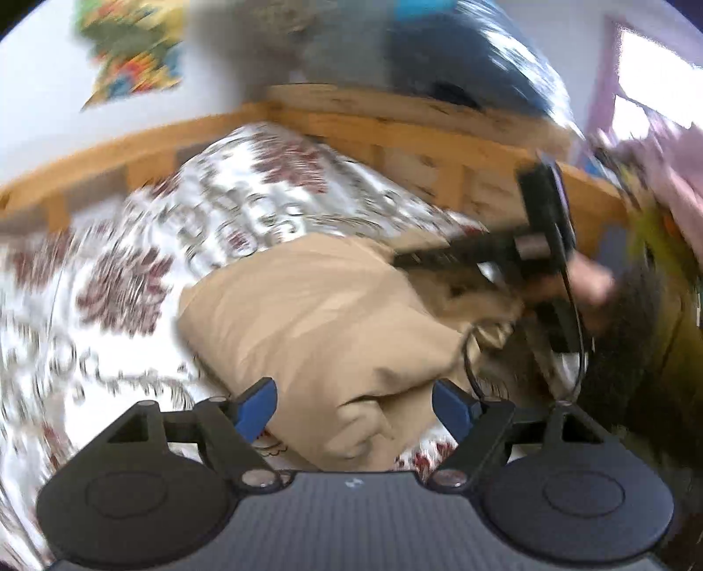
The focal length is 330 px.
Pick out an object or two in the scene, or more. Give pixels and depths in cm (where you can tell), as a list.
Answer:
- black cable (582, 360)
- beige garment (317, 320)
- floral bedspread (110, 281): 36.7 cm

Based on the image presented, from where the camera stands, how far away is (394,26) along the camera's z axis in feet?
1.24

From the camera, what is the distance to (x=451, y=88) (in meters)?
0.42

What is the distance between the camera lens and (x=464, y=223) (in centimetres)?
47.4

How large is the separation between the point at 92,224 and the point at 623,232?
89.4 cm

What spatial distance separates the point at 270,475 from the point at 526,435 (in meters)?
0.07

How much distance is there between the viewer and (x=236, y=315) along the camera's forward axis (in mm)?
279

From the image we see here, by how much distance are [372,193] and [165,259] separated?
1.223ft

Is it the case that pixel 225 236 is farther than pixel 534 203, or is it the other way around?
pixel 225 236

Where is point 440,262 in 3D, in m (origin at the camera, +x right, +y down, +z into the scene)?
(0.075, -0.038, 0.281)

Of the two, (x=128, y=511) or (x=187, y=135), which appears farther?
(x=187, y=135)

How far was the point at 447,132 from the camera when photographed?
1.627 feet

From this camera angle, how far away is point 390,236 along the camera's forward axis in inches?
19.16

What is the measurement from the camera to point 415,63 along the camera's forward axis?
0.41 metres

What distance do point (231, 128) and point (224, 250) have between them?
0.40 metres

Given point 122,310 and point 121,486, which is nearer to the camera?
point 121,486

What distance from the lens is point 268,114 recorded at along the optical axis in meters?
0.69

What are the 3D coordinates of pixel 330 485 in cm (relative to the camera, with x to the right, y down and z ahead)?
(-0.5, 3.6, 5.8)
